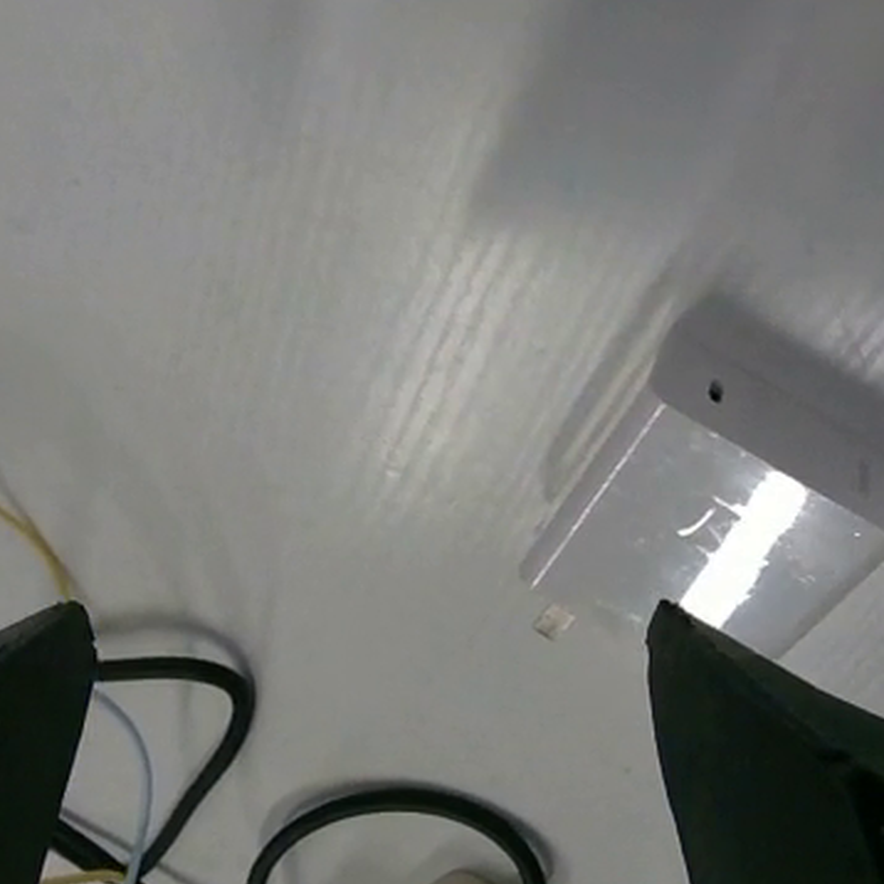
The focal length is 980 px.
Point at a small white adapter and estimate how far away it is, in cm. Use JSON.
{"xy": [729, 490], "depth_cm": 18.0}
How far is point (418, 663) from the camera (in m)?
0.277
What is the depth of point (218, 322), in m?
0.239
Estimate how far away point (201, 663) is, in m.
0.304
